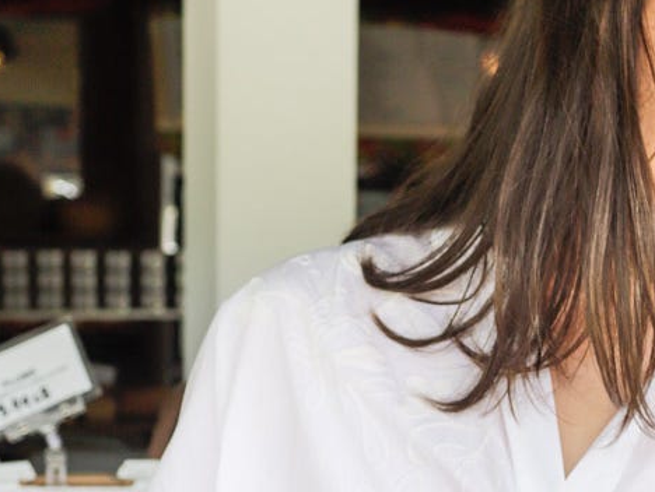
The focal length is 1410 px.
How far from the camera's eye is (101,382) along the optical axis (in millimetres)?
5314

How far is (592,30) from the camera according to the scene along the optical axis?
1023mm

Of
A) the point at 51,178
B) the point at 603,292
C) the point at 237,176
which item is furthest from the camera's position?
the point at 51,178

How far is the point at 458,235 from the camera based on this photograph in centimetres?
114

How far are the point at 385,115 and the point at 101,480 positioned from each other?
3940 mm

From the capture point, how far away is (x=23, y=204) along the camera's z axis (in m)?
6.29

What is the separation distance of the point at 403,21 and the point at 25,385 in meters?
4.37

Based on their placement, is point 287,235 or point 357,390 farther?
point 287,235

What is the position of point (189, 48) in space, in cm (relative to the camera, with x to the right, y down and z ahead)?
(-21, -30, 219)

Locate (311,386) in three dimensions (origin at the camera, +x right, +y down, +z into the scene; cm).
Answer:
(-1, 11, 109)

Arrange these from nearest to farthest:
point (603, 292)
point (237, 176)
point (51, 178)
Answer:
point (603, 292), point (237, 176), point (51, 178)

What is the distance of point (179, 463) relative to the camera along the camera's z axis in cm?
110

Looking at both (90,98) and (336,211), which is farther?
(90,98)

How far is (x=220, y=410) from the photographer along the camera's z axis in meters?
1.09

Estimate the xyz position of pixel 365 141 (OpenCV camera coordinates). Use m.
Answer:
(0.17, -0.44, 6.08)

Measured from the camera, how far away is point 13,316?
5439 millimetres

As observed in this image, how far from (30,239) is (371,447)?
5.35 metres

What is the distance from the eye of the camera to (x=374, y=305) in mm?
1134

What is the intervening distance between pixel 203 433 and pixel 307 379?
0.30 feet

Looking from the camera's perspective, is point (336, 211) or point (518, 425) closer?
point (518, 425)

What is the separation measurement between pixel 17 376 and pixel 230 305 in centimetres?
116

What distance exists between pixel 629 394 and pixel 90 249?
5247mm

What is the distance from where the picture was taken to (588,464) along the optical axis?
3.40 ft
